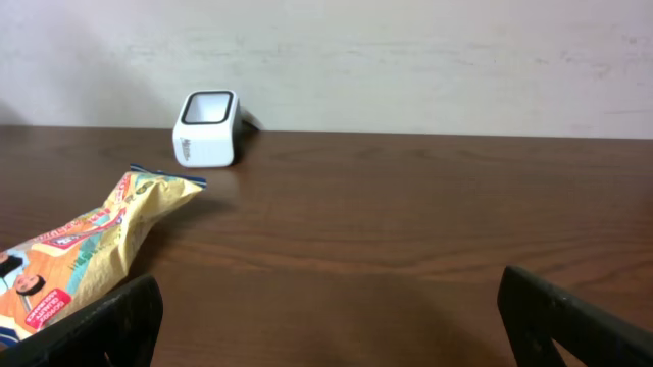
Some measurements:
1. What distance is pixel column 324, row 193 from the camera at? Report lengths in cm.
Pixel column 324, row 193 sits about 44.0 cm away.
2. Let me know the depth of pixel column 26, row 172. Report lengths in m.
Maybe 0.508 m.
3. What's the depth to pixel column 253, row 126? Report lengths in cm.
That's 63.0 cm.
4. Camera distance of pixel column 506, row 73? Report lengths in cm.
Its depth is about 53.9 cm.
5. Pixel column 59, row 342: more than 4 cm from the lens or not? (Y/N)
Y
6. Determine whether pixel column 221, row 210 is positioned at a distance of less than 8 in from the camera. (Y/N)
N
